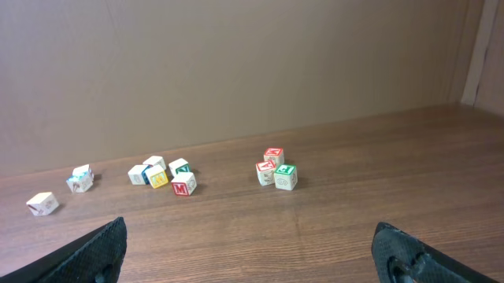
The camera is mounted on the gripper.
The distance separating the red-lettered cube at column 184, row 184 from the fingertips is 0.367m.
